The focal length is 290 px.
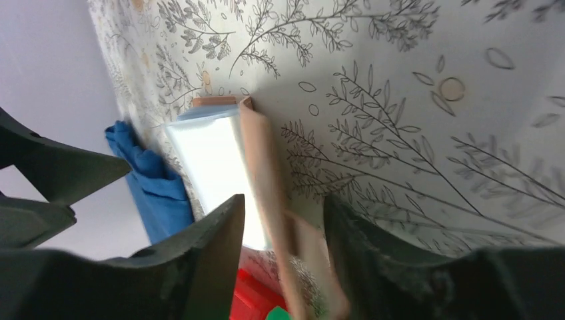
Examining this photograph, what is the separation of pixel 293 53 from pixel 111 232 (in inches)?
27.39

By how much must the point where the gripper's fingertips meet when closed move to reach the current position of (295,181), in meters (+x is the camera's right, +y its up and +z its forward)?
(0.007, 0.007, 0.021)

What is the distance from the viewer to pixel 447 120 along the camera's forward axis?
0.093 meters

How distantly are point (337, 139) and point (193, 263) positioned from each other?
0.086m

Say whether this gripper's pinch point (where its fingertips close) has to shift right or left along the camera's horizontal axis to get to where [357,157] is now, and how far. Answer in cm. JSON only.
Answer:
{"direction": "right", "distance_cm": 3.3}

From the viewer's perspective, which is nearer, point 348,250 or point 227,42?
point 348,250

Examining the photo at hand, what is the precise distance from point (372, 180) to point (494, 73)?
6.0cm

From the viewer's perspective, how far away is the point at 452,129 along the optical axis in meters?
0.092

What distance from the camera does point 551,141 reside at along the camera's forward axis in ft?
0.245

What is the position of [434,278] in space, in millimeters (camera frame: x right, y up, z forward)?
(22, -17, 43)

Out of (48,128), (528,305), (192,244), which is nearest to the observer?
(528,305)

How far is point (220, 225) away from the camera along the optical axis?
3.91 inches

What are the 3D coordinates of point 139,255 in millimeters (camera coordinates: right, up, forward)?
(-38, -24, 74)

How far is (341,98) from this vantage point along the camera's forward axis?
12.3 cm

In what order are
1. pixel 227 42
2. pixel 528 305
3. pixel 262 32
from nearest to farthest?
pixel 528 305, pixel 262 32, pixel 227 42

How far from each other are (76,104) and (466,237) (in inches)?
23.61

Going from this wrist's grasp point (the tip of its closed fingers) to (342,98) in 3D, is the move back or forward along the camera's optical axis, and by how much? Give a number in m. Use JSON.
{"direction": "back", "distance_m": 0.027}

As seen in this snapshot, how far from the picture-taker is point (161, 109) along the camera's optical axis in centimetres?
32.2

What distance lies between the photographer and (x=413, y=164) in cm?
10.7

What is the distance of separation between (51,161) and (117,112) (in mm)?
348

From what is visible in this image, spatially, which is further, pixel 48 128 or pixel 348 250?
pixel 48 128

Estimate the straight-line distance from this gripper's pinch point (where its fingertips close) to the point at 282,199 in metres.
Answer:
0.033

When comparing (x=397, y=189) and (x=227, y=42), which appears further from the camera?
(x=227, y=42)

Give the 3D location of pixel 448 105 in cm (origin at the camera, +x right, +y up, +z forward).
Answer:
(5.2, 1.8, 9.1)

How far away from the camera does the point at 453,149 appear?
0.094m

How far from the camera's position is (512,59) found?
0.075m
